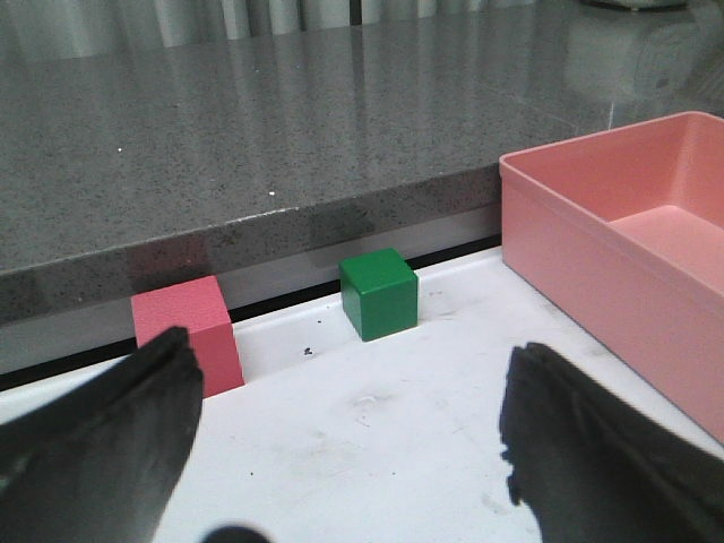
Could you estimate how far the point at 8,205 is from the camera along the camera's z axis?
45.1 centimetres

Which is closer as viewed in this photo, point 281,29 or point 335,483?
point 335,483

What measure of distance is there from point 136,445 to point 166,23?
3.162 ft

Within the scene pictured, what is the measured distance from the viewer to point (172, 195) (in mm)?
458

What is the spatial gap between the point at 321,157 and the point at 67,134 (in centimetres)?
28.1

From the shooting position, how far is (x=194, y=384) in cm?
10.2

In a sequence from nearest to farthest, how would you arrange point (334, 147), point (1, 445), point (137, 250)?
point (1, 445), point (137, 250), point (334, 147)

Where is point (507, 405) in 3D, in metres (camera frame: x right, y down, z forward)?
(0.028, 0.031, 0.109)

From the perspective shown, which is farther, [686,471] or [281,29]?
[281,29]

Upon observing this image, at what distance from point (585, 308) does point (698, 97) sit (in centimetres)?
36.5

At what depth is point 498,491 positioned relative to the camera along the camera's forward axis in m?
0.328

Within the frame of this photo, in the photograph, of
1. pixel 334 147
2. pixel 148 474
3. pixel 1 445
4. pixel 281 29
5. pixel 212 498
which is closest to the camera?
pixel 1 445

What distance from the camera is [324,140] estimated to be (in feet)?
1.819

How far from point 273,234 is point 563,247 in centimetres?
22.4

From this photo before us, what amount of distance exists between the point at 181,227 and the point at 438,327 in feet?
0.702

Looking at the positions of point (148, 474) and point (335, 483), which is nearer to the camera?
point (148, 474)

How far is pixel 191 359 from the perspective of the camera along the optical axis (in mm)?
102

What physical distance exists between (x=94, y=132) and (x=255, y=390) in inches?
13.98

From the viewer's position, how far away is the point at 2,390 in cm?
41.0

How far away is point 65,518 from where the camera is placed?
0.071 meters

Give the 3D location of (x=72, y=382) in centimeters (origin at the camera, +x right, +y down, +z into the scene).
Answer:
(-21.4, 10.1, 41.4)

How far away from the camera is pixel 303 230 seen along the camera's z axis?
1.465 feet

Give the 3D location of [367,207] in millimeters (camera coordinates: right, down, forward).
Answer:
(3, -32, 460)
